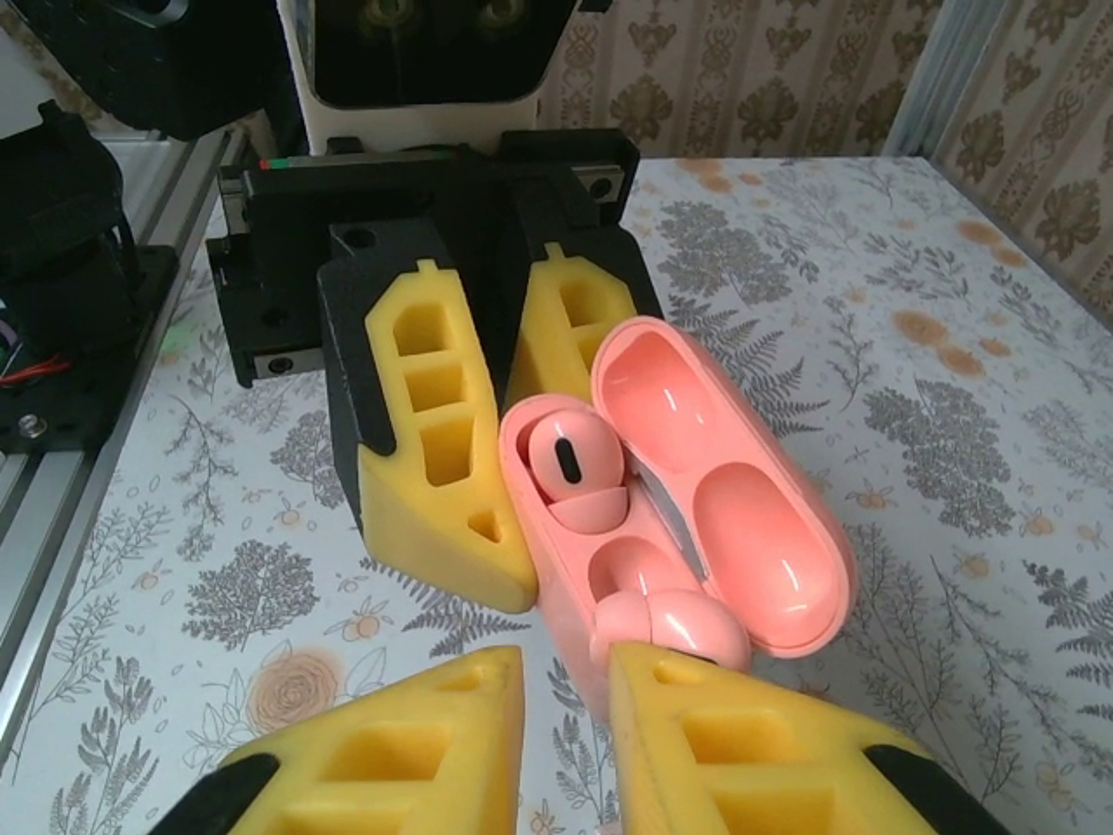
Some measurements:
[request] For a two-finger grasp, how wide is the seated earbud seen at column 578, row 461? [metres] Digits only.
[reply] 0.014
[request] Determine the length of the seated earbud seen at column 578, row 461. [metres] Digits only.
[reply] 0.020
